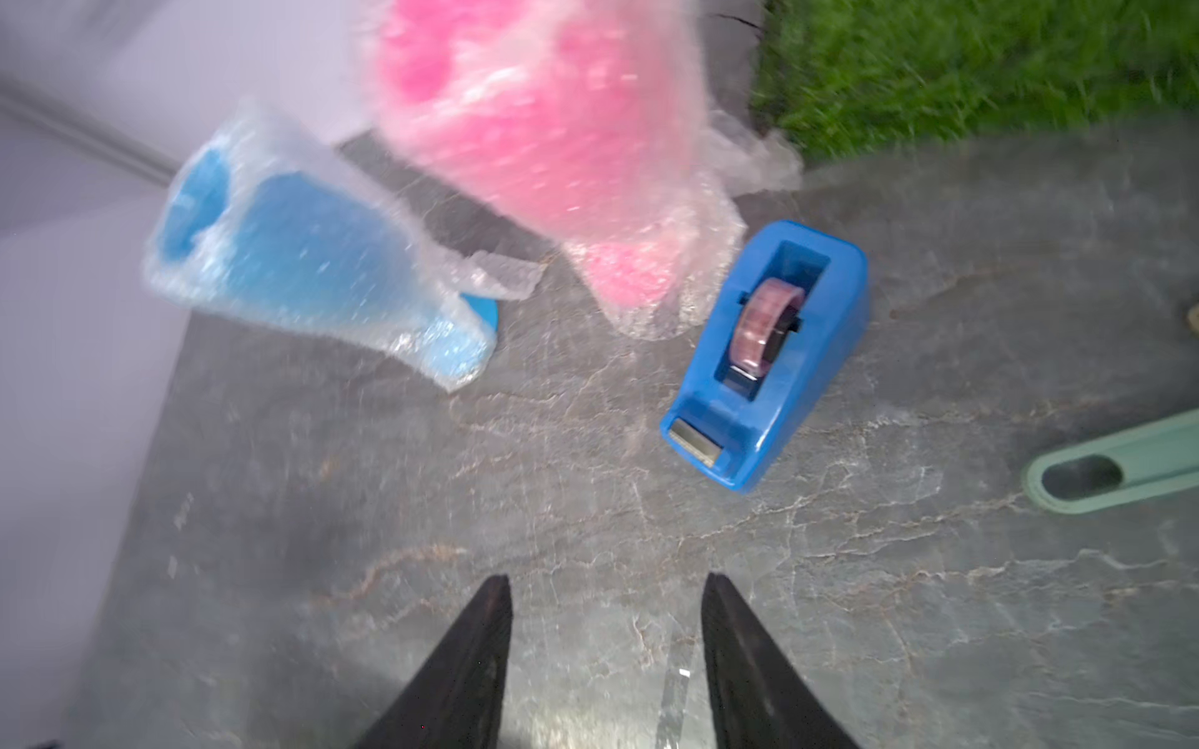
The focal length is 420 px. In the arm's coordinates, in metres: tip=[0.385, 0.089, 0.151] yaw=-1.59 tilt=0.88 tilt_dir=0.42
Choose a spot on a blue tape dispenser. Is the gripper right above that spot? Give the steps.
Blue tape dispenser: pixel (789, 318)
Spot straight below the gripper: (731, 552)
Error right in the picture ≈ 0.042 m
Error up in the picture ≈ 0.093 m
Picture right, in the arm's axes = (cos(yaw), sin(yaw)) = (cos(-1.59), sin(-1.59)) = (-0.019, -1.000)
Picture up, in the arm's axes = (-sin(yaw), cos(yaw)) = (1.000, -0.019)
Move = error right * picture right + error up * picture up = 0.042 * (-0.019, -1.000) + 0.093 * (1.000, -0.019) = (0.092, -0.044) m
Goal = tip + move = (0.385, 0.089) + (0.092, -0.044) = (0.477, 0.045) m
Length of the move = sqrt(0.092^2 + (-0.044)^2) = 0.102 m
Lined up (within 0.02 m)? 0.102 >= 0.02, so no
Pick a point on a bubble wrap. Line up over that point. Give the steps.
Bubble wrap: pixel (285, 243)
Spot straight below the gripper: (731, 552)
Error right in the picture ≈ -0.153 m
Error up in the picture ≈ 0.124 m
Picture right, in the arm's axes = (cos(yaw), sin(yaw)) = (cos(-1.59), sin(-1.59)) = (-0.019, -1.000)
Picture up, in the arm's axes = (-sin(yaw), cos(yaw)) = (1.000, -0.019)
Move = error right * picture right + error up * picture up = -0.153 * (-0.019, -1.000) + 0.124 * (1.000, -0.019) = (0.127, 0.151) m
Goal = tip + move = (0.385, 0.089) + (0.127, 0.151) = (0.512, 0.240) m
Length of the move = sqrt(0.127^2 + 0.151^2) = 0.197 m
Already lined up (within 0.02 m)? 0.197 >= 0.02, so no
